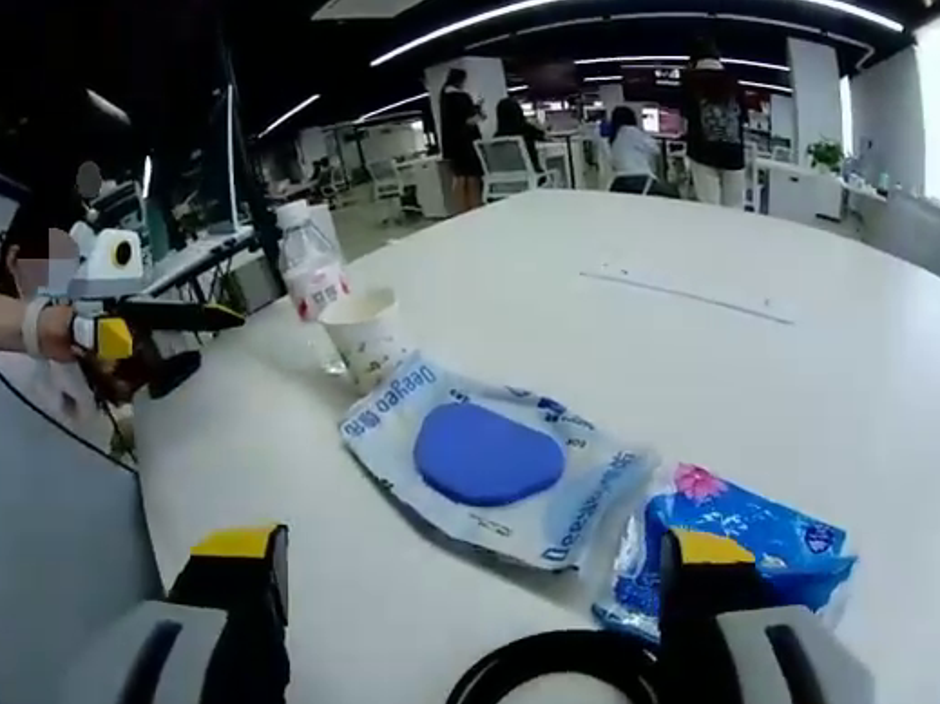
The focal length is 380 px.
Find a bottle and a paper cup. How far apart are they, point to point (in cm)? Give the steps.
Bottle: pixel (312, 272), depth ≈ 32.5 cm
Paper cup: pixel (364, 326), depth ≈ 29.2 cm
Gap across the image ≈ 8.3 cm
Depth gap = 32.5 − 29.2 = 3.3 cm
Straight-line distance = √(gap across the image² + depth gap²) = √(8.3² + 3.3²) = 8.9 cm
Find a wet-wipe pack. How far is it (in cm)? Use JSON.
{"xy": [497, 466], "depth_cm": 23.6}
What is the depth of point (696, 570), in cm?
7.1
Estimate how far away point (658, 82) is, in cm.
227.0
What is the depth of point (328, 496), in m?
0.249
